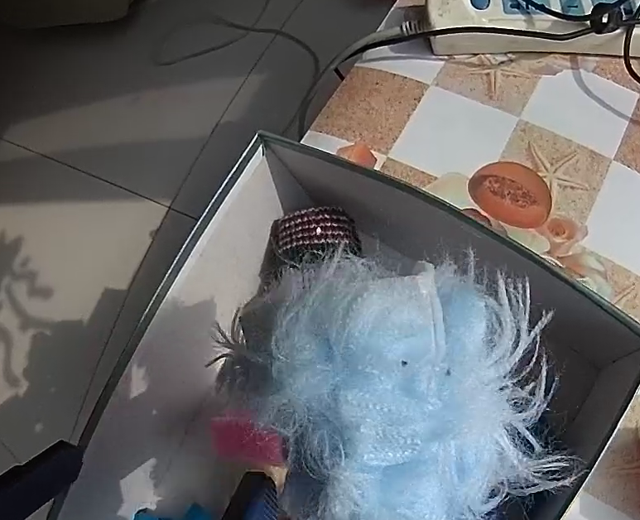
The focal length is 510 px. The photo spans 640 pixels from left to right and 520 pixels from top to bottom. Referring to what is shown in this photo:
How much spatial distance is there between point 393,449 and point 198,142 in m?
1.112

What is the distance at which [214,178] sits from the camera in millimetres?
1081

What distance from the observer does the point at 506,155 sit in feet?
1.003

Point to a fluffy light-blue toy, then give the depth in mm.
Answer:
(396, 416), 111 mm

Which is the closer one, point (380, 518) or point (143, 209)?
point (380, 518)

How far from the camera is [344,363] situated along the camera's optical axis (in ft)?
0.380

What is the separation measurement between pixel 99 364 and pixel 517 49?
104.2 centimetres

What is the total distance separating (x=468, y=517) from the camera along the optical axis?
0.349 ft

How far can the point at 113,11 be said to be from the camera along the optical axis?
48.18 inches

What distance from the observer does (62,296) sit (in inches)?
45.81

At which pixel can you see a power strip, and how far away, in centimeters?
[536,38], 30.2 centimeters

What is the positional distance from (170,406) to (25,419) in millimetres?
1114

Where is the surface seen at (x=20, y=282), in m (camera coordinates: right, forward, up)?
(-0.832, 1.246, -0.027)

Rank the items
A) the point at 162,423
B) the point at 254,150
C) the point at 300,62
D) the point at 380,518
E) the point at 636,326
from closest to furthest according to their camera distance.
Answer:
the point at 380,518 < the point at 636,326 < the point at 254,150 < the point at 162,423 < the point at 300,62

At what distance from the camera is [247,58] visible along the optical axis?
1162 mm

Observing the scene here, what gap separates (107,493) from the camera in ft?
0.858

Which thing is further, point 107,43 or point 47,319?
point 107,43

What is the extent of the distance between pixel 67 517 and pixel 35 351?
3.603 ft

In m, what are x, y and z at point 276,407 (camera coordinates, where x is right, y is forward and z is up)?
(-0.011, 0.118, -0.035)
